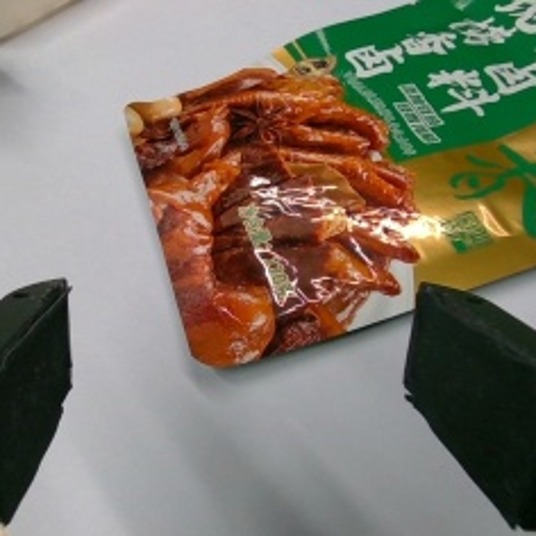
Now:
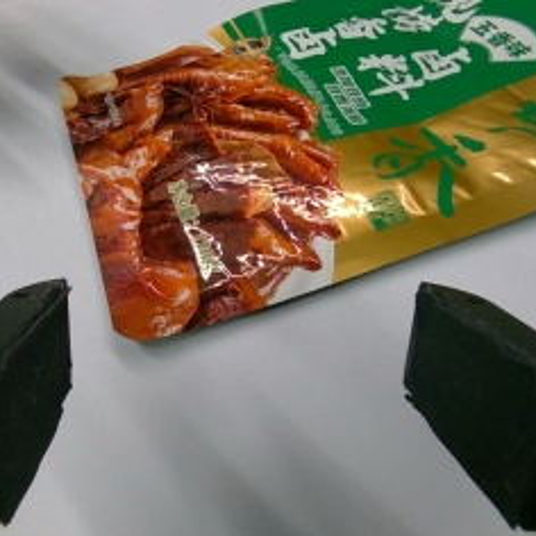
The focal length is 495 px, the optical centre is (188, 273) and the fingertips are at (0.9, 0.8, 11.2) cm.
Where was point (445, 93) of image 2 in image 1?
[524, 107]
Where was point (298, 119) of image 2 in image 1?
[368, 139]
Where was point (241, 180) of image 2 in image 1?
[313, 203]
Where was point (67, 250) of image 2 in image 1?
[140, 276]
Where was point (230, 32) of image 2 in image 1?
[293, 53]
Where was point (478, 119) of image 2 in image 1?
out of view
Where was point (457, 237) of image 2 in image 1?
out of view
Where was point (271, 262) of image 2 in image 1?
[347, 286]
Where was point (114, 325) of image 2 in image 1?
[191, 351]
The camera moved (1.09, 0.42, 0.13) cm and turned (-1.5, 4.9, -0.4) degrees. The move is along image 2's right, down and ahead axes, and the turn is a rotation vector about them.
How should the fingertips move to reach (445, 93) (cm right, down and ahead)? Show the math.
Match in image 1: (524, 107)
Lens distortion: small
With the camera's turn undone = (524, 107) rotated by (1.5, -4.9, 0.4) degrees = (469, 104)
Disparity in x = 469 - 445 = 24 px
Pixels from centre = 469 - 188 = 281 px
Depth = (focal length * move right - pixels from centre * move ahead) / disparity = (495 * 1.09 - 281 * 0.13) / 24 = (539.55 - 36.53) / 24 = 503.02 / 24 = 21.0 cm
Right of the camera = (x - centre x) * depth / focal length = (445 - 188) * 21.0 / 495 = 10.9 cm
Down from the camera = (y - centre y) * depth / focal length = (93 - 273) * 21.0 / 495 = -7.6 cm
From the fingertips = (right, down, depth) - fingertips = (10.9, -7.6, 21.0) - (0.9, 0.8, 11.2) = (10.0, -8.4, 9.8) cm
Would the fingertips close on that exact spot? no
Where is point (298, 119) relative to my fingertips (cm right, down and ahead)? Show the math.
Match in image 1: (368, 139)
Lens distortion: small
With the camera's turn undone = (368, 139) rotated by (1.5, -4.9, 0.4) degrees = (323, 130)
Disparity in x = 323 - 298 = 25 px
Pixels from centre = 323 - 188 = 135 px
Depth = (focal length * move right - pixels from centre * move ahead) / disparity = (495 * 1.09 - 135 * 0.13) / 25 = (539.55 - 17.55) / 25 = 522 / 25 = 20.9 cm
Right of the camera = (x - centre x) * depth / focal length = (298 - 188) * 20.9 / 495 = 4.6 cm
Down from the camera = (y - centre y) * depth / focal length = (119 - 273) * 20.9 / 495 = -6.5 cm
From the fingertips = (right, down, depth) - fingertips = (4.6, -6.5, 20.9) - (0.9, 0.8, 11.2) = (3.7, -7.3, 9.7) cm
Would the fingertips close on that exact spot? no
